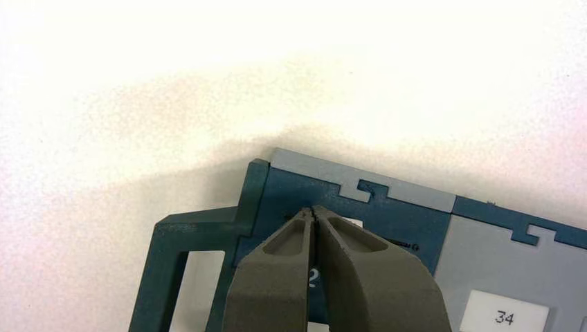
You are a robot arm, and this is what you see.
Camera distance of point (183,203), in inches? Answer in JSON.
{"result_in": 9.0}
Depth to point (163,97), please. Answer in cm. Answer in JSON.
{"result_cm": 22.1}
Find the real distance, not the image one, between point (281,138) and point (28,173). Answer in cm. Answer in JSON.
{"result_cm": 18.7}
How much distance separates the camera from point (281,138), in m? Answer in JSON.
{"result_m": 0.232}
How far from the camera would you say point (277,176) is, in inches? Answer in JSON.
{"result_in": 5.8}
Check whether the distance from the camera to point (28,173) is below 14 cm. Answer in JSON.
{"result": false}
